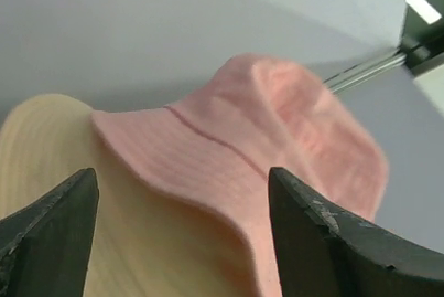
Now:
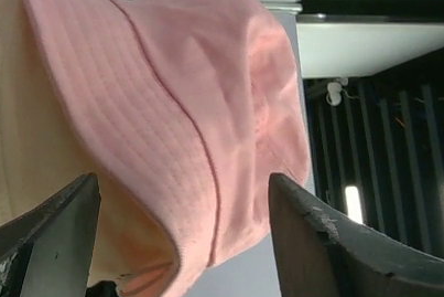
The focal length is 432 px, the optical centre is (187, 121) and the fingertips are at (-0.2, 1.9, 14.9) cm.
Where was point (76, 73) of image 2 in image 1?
[135, 149]
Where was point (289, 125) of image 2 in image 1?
[340, 129]
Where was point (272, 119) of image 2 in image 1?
[321, 131]
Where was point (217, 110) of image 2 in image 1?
[250, 133]
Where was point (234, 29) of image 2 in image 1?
[243, 76]
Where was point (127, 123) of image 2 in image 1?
[177, 164]
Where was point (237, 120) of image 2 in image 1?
[271, 135]
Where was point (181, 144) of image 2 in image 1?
[224, 163]
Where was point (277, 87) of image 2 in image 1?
[310, 105]
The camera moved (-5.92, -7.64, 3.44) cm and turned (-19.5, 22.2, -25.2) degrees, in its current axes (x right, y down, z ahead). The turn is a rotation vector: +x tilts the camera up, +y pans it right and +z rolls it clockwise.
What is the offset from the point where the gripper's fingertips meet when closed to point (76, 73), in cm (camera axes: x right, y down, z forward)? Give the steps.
In image 1: (135, 149)
Lens distortion: small
Without the rotation = (135, 149) rotated by (19.5, -22.2, 25.2) degrees = (-29, -77)
Disparity in y = -77 − 73 = -150 px
Pixels from centre = -77 − 121 = -198 px
Depth = (focal length × move down − pixels from centre × move ahead) ÷ disparity = (432 × (-7.64) − (-198) × 3.44) ÷ (-150) = (-3300.48 − (-681.12)) ÷ (-150) = -2619.36 ÷ (-150) = 17.5 cm
Right of the camera = (x − centre x) × depth ÷ focal length = (76 − 187) × 17.5 ÷ 432 = -4.5 cm
Down from the camera = (y − centre y) × depth ÷ focal length = (73 − 121) × 17.5 ÷ 432 = -1.9 cm
Offset = (right, down, depth) − fingertips = (-4.5, -1.9, 17.5) − (-0.2, 1.9, 14.9) = (-4.3, -3.8, 2.6) cm
Between the fingers? no
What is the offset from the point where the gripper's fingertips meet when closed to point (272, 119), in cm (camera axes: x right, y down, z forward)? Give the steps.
In image 1: (321, 131)
Lens distortion: small
Without the rotation = (321, 131) rotated by (19.5, -22.2, 25.2) degrees = (171, 5)
Disparity in y = 5 − 119 = -114 px
Pixels from centre = 5 − 121 = -116 px
Depth = (focal length × move down − pixels from centre × move ahead) ÷ disparity = (432 × (-7.64) − (-116) × 3.44) ÷ (-114) = (-3300.48 − (-399.04)) ÷ (-114) = -2901.44 ÷ (-114) = 25.5 cm
Right of the camera = (x − centre x) × depth ÷ focal length = (272 − 187) × 25.5 ÷ 432 = 5.0 cm
Down from the camera = (y − centre y) × depth ÷ focal length = (119 − 121) × 25.5 ÷ 432 = -0.1 cm
Offset = (right, down, depth) − fingertips = (5.0, -0.1, 25.5) − (-0.2, 1.9, 14.9) = (5.2, -2.0, 10.6) cm
Between the fingers? no
